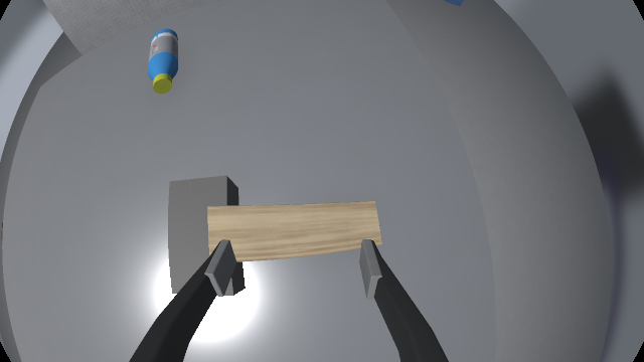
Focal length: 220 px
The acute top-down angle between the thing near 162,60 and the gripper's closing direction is 67°.
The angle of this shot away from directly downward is 18°.
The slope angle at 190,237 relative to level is 0°.
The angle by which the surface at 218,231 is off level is 16°.
